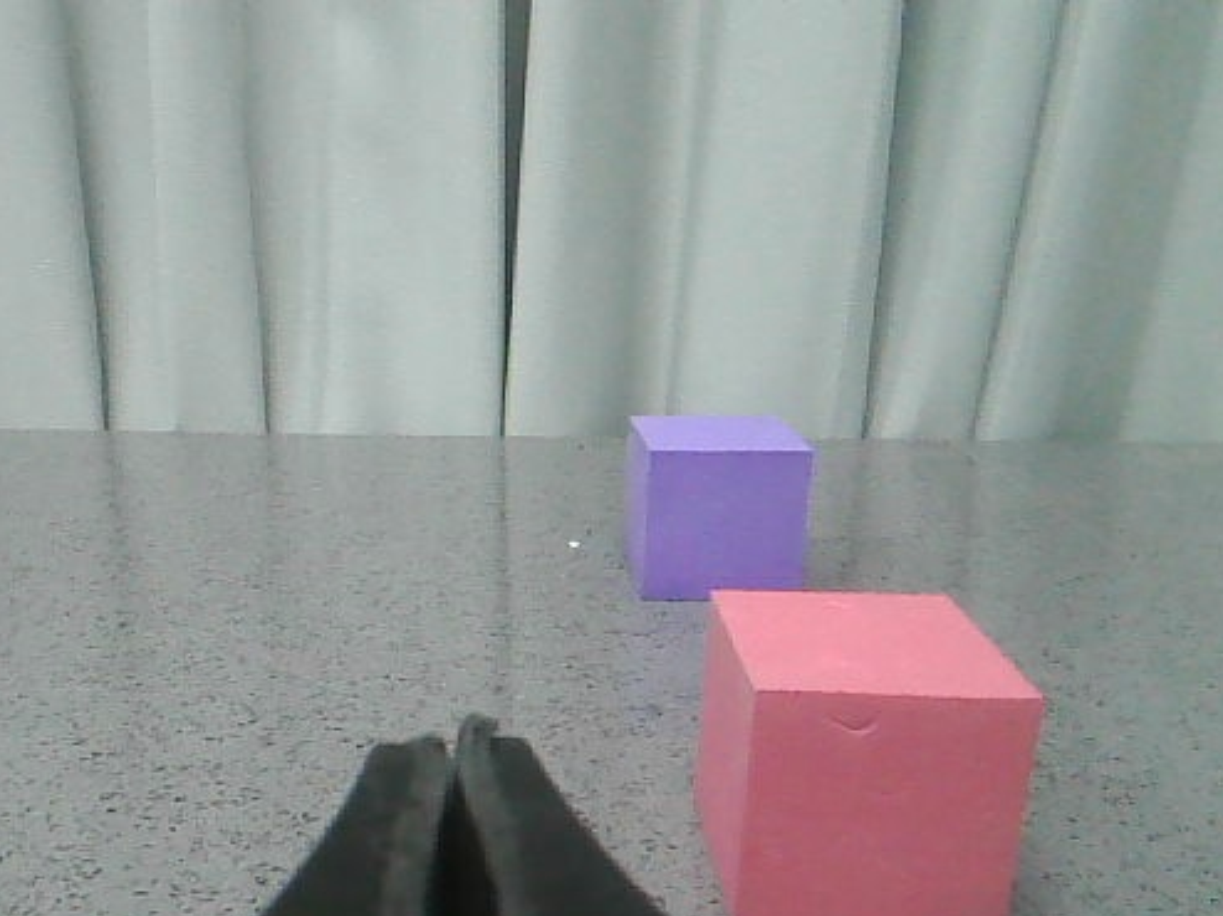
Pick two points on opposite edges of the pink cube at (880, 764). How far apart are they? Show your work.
Actual span: about 7.7 cm
Opposite edges: (700, 757), (1031, 771)
Span in pixels = sqrt((1031 - 700)^2 + (771 - 757)^2) = 331 px
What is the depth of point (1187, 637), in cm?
43.5
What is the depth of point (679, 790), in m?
0.332
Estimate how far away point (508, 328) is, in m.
0.723
